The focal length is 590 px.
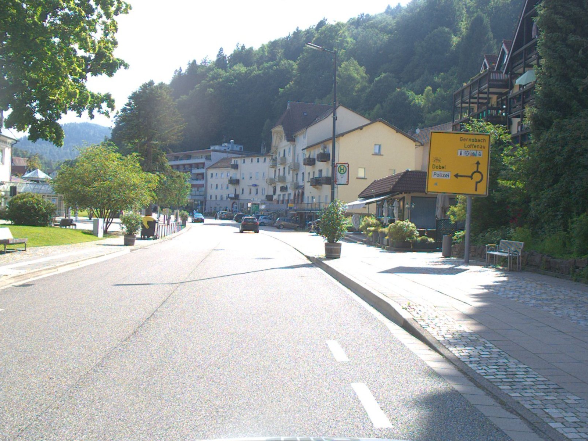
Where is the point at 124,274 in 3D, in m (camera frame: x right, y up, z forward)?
(-4.54, -1.37, 15.75)

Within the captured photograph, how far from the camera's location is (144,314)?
9.40 m

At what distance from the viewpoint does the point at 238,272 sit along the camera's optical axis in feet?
54.3

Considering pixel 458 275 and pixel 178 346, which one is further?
pixel 458 275

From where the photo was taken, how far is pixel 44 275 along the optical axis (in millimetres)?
14762

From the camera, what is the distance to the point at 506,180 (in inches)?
858

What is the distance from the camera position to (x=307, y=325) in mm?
8531

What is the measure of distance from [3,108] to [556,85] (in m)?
29.0

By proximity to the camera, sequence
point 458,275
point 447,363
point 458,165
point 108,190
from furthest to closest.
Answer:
point 108,190, point 458,165, point 458,275, point 447,363

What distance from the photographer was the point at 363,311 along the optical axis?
988 cm

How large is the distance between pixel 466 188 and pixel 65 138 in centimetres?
2559

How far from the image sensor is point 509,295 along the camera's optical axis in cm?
1108

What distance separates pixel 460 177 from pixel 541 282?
6.78 meters

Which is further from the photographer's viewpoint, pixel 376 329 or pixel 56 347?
pixel 376 329

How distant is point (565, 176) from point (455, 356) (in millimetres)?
13887

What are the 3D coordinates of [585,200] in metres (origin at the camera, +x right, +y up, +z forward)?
(8.64, 0.58, 17.77)

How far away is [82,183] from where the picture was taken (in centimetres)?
4182

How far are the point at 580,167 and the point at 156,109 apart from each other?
195 ft

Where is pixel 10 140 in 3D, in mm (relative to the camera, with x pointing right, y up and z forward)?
(-29644, 7945, 61367)

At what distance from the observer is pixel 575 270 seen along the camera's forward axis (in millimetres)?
14800

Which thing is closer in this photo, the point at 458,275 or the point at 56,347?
the point at 56,347

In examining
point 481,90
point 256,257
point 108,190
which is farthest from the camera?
point 481,90

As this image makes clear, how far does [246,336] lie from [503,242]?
15.6m
